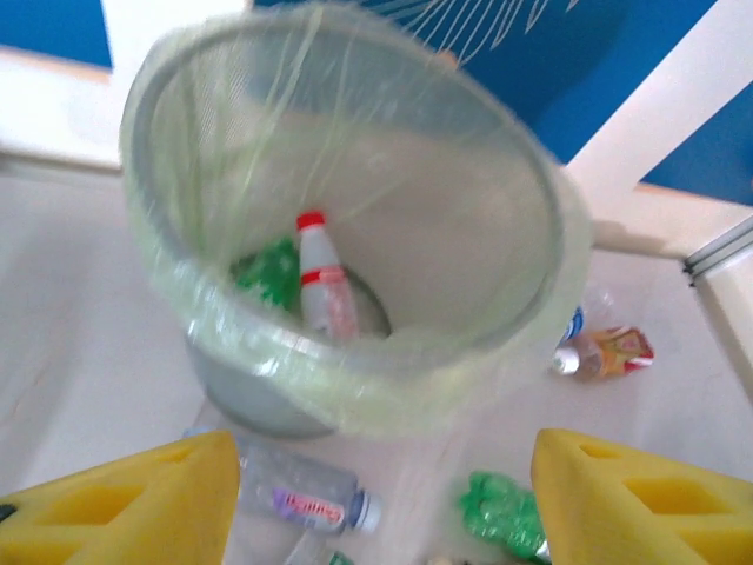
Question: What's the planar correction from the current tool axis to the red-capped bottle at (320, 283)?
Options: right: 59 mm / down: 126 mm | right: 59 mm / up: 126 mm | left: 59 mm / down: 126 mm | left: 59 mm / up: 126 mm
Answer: left: 59 mm / down: 126 mm

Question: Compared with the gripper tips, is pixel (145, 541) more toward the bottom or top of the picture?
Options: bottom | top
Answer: bottom

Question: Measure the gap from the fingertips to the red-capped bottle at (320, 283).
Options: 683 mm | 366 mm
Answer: 366 mm

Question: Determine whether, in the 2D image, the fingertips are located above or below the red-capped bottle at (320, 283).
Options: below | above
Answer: below

